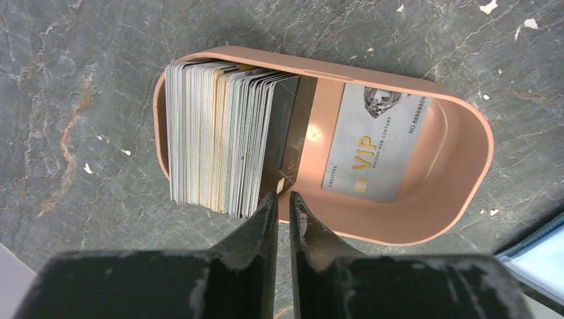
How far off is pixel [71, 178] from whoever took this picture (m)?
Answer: 0.260 metres.
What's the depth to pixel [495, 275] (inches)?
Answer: 1.2 inches.
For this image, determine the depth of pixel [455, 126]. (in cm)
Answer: 17.9 centimetres.
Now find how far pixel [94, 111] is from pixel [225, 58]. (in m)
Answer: 0.143 metres.
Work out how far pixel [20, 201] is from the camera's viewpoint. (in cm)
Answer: 28.4 centimetres.
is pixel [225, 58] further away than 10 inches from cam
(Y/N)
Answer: N.
